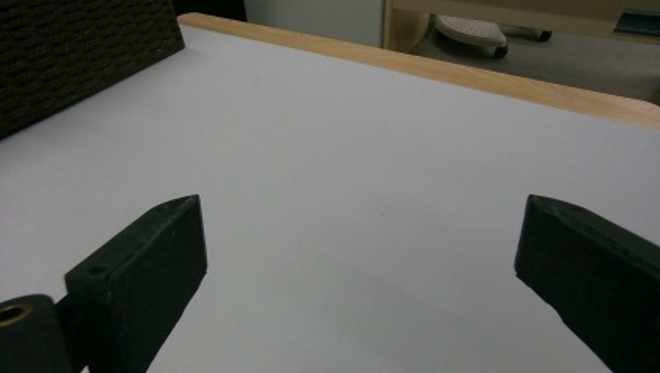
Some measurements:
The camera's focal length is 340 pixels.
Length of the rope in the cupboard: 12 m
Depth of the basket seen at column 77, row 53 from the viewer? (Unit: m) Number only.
0.396
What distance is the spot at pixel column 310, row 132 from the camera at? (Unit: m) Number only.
0.345
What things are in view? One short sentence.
A white table with a wood-look edge, a dark brown woven object, two black gripper fingers, and part of a wheeled base in the background.
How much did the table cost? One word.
Unknown
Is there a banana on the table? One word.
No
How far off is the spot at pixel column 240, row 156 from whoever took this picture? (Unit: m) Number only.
0.326
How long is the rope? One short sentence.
The rope is 12 m long.
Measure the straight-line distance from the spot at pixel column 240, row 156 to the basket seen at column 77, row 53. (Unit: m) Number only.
0.257
